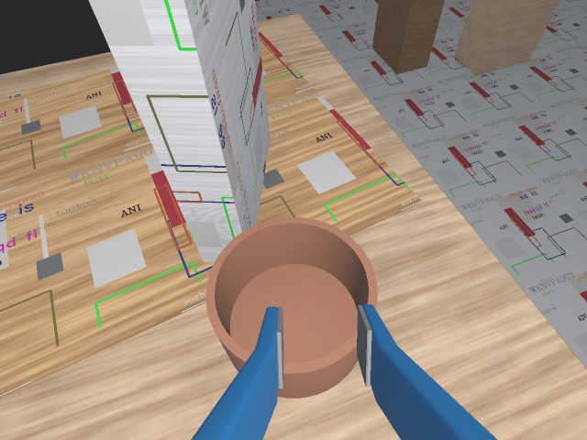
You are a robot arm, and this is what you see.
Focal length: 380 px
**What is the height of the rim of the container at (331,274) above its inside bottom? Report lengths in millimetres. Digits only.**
51

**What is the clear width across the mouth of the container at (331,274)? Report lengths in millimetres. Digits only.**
87

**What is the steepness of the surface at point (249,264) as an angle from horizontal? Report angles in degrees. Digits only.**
90

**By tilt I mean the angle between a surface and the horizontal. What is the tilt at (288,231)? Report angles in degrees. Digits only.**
90

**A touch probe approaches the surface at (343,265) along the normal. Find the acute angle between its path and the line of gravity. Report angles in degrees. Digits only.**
90

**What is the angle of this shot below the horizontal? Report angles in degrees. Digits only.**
53

